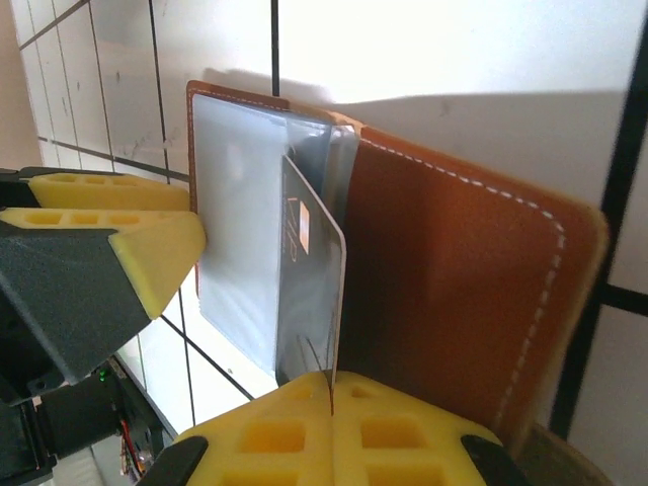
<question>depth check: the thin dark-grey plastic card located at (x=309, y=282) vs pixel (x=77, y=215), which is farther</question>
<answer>pixel (x=77, y=215)</answer>
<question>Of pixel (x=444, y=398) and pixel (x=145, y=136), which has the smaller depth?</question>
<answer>pixel (x=444, y=398)</answer>
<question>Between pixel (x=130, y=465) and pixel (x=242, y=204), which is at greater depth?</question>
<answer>pixel (x=130, y=465)</answer>
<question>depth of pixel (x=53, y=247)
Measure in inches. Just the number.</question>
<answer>4.6</answer>
